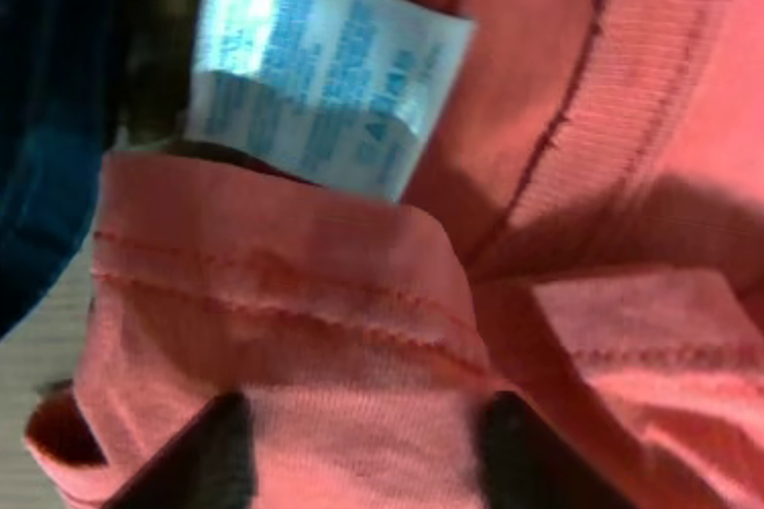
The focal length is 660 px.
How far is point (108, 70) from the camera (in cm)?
9.0
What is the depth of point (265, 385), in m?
0.088
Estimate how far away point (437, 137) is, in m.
0.104
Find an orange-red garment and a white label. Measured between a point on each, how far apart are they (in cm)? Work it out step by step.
Orange-red garment: pixel (732, 102), depth ≈ 10.2 cm
White label: pixel (324, 68), depth ≈ 9.5 cm
Difference across the image ≈ 6.3 cm
Depth difference = 10.2 − 9.5 = 0.7 cm
Straight-line distance = √(difference across the image² + depth difference²) = √(6.3² + 0.7²) = 6.3 cm
